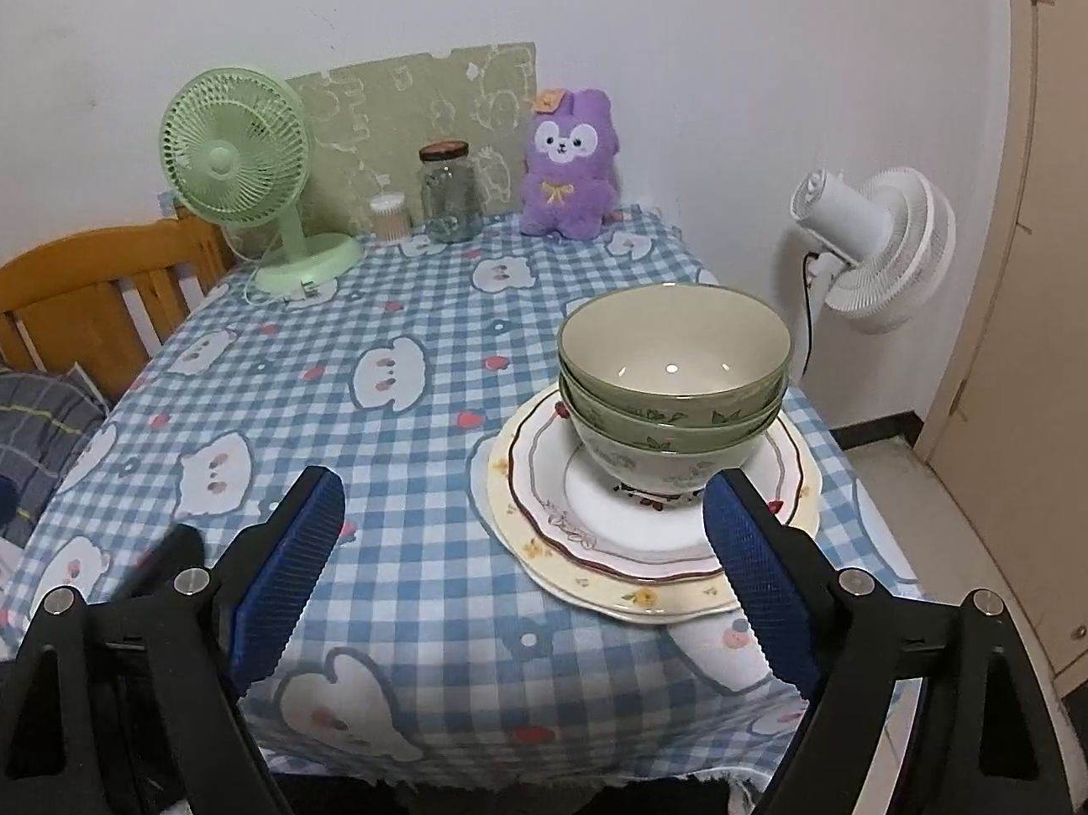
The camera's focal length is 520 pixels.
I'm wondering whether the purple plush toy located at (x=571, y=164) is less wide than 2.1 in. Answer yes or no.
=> No
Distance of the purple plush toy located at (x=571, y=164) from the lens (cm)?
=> 67.8 cm
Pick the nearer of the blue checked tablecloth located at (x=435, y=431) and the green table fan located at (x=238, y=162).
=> The blue checked tablecloth
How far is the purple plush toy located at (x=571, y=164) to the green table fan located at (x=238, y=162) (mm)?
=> 434 mm
